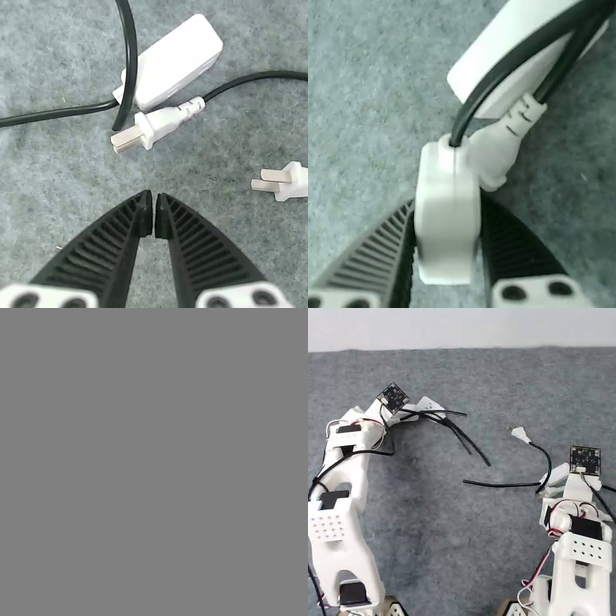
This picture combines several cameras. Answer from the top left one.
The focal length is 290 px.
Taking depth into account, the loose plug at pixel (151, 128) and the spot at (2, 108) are 0.086 meters apart.
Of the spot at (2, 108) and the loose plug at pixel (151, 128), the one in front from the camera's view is the loose plug at pixel (151, 128).
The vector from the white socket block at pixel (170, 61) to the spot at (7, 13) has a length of 0.102 meters.
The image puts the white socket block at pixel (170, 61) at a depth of 0.133 meters.
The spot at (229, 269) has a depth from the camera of 0.087 meters.
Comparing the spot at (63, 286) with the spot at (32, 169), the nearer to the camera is the spot at (63, 286).
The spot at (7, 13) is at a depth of 0.167 meters.
